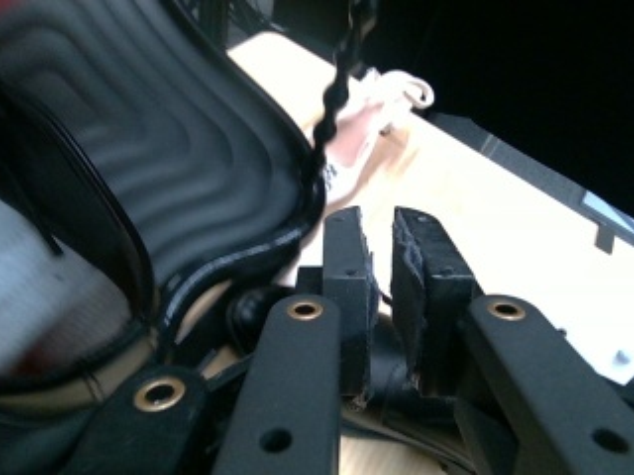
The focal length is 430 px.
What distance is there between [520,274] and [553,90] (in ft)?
3.412

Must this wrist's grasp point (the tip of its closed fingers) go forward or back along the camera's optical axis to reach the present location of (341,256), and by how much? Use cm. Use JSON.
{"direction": "back", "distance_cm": 2.1}

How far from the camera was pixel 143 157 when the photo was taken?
0.283 meters

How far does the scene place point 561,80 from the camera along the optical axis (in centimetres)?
120.5

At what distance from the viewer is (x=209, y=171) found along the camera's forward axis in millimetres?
299

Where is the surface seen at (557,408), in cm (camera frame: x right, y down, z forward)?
(3.0, 2.1, 5.2)

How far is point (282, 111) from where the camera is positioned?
1.050ft

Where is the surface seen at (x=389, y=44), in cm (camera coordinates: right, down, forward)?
(23.6, -62.9, 138.8)

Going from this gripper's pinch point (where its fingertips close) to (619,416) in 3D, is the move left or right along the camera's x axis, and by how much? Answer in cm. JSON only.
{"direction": "right", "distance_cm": 2.2}

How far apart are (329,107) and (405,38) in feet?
4.087

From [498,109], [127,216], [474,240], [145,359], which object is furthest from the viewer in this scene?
[498,109]

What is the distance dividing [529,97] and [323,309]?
1439 millimetres

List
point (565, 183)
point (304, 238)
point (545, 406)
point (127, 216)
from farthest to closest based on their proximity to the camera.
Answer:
1. point (565, 183)
2. point (304, 238)
3. point (127, 216)
4. point (545, 406)

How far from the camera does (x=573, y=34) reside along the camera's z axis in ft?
3.672

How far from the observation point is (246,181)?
1.009 feet

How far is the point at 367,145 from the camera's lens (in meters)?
0.450

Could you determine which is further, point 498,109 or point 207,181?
point 498,109

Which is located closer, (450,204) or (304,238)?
(304,238)

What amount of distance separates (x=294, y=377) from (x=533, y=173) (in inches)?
69.46

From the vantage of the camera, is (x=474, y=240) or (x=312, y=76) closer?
(x=474, y=240)

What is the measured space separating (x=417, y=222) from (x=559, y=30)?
133.0cm

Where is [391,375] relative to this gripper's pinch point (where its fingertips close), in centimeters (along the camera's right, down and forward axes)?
(3.3, 8.6, 16.1)

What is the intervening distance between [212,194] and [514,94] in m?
1.279

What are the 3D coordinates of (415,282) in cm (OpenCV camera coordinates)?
(2.0, 0.9, 8.6)

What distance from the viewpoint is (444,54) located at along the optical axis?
1.323 m

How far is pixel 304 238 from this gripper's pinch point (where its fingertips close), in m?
0.178

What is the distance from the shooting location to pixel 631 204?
138.5cm
